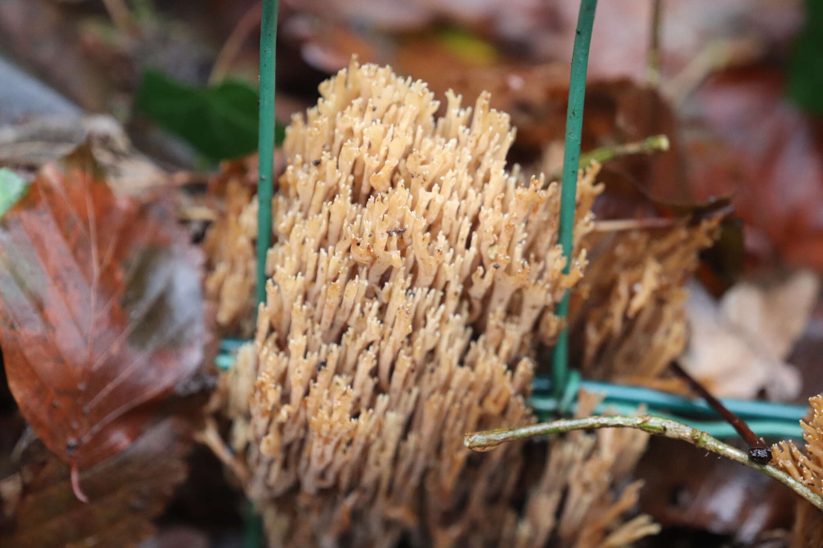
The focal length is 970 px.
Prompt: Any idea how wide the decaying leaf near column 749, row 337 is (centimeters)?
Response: ~3.2 centimeters

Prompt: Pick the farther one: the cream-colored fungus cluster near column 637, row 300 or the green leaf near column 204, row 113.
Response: the green leaf

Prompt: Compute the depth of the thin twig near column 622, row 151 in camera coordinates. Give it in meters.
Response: ~0.159 meters

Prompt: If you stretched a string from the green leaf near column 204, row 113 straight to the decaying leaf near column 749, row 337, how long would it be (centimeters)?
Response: ~12.4 centimeters

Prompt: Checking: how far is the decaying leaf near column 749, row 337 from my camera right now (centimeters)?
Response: ~21.1 centimeters

